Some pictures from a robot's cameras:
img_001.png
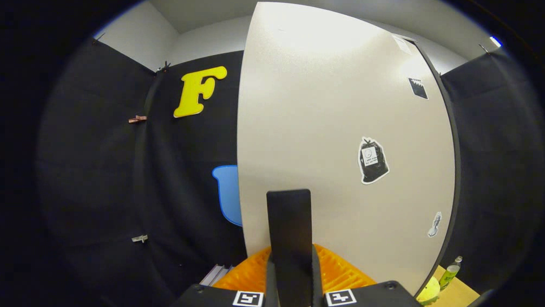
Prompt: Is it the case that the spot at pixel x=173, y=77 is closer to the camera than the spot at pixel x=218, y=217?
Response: nope

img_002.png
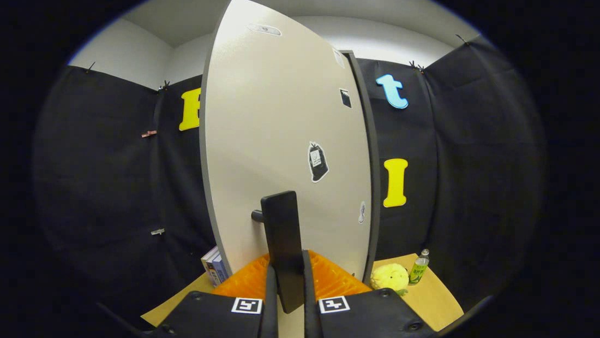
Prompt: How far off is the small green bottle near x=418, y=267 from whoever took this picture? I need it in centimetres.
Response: The small green bottle near x=418, y=267 appears at a camera distance of 46.1 cm.

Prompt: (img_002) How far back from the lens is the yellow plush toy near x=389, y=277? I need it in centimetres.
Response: The yellow plush toy near x=389, y=277 lies at roughly 48.7 cm from the camera.

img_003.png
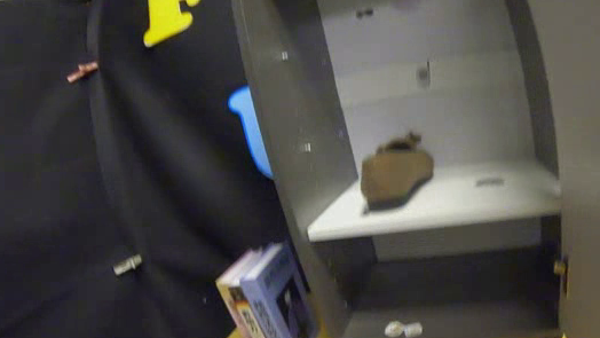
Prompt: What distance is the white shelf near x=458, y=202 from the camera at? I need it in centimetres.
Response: In camera coordinates, the white shelf near x=458, y=202 has a depth of 45.6 cm.

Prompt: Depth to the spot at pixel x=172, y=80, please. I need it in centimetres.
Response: The spot at pixel x=172, y=80 is at a depth of 107.4 cm.

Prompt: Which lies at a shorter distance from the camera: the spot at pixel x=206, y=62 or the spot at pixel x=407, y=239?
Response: Checking the spot at pixel x=206, y=62 against the spot at pixel x=407, y=239, the one with less depth is the spot at pixel x=407, y=239.

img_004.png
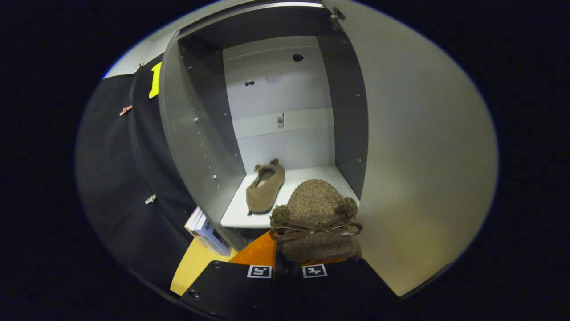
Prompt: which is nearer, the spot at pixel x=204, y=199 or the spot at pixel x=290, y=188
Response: Checking the spot at pixel x=204, y=199 against the spot at pixel x=290, y=188, the one with less depth is the spot at pixel x=204, y=199.

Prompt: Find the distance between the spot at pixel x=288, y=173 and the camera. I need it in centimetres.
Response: The estimated depth of the spot at pixel x=288, y=173 from the camera is 52.6 cm.

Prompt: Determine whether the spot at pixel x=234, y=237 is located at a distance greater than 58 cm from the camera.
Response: nope

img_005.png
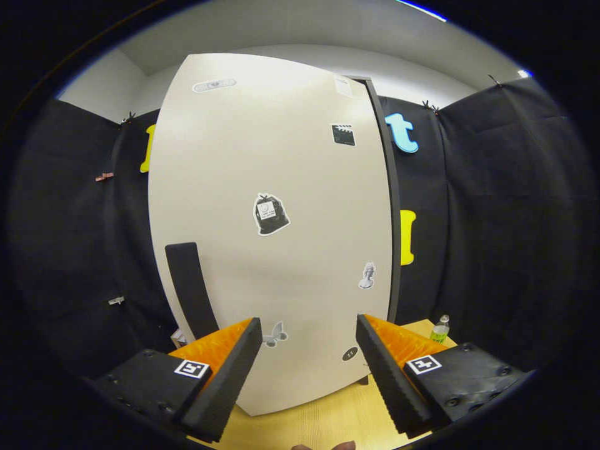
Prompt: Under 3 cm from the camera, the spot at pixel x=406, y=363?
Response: nope

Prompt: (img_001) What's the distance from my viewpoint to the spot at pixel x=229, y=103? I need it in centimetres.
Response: The spot at pixel x=229, y=103 sits 85.4 cm from the camera.

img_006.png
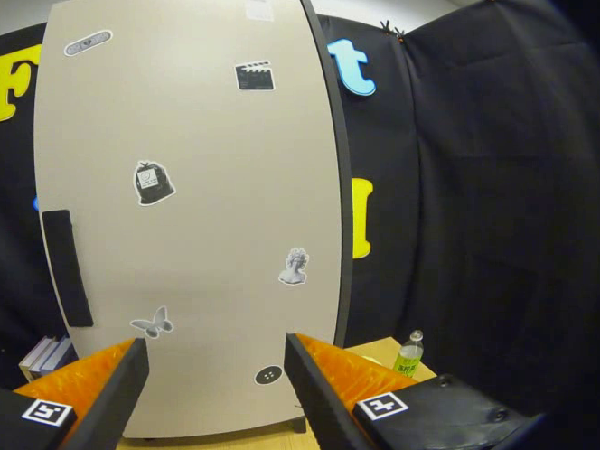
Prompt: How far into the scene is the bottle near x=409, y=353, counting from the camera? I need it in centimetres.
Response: The distance between the lens and the bottle near x=409, y=353 is 35.3 cm.

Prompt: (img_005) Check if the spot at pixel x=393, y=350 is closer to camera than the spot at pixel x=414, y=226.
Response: yep

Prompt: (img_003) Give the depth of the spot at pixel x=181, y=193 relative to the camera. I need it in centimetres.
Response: Judging by eye, the spot at pixel x=181, y=193 is 108.0 cm from the camera.

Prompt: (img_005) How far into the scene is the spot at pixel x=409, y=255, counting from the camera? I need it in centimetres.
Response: The spot at pixel x=409, y=255 has a depth from the camera of 54.4 cm.

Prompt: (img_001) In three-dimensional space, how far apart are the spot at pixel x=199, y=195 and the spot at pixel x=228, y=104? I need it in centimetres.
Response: The direct distance between the spot at pixel x=199, y=195 and the spot at pixel x=228, y=104 works out to 52.2 cm.

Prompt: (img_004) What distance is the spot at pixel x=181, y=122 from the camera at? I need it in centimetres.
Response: The distance between the lens and the spot at pixel x=181, y=122 is 22.7 cm.

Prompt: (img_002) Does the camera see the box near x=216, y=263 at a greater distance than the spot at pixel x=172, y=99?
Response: nope

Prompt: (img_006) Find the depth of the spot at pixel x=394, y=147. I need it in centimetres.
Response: The depth of the spot at pixel x=394, y=147 is 61.8 cm.

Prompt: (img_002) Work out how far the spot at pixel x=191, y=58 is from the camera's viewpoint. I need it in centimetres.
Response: Relative to the camera, the spot at pixel x=191, y=58 sits at a depth of 102.7 cm.

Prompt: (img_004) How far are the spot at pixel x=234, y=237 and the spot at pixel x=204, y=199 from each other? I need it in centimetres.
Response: Measured in 3D, the distance from the spot at pixel x=234, y=237 to the spot at pixel x=204, y=199 is 18.9 cm.

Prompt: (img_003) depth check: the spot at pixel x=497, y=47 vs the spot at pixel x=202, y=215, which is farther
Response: Comparing how far the spot at pixel x=497, y=47 and the spot at pixel x=202, y=215 are from the camera, the farther is the spot at pixel x=202, y=215.

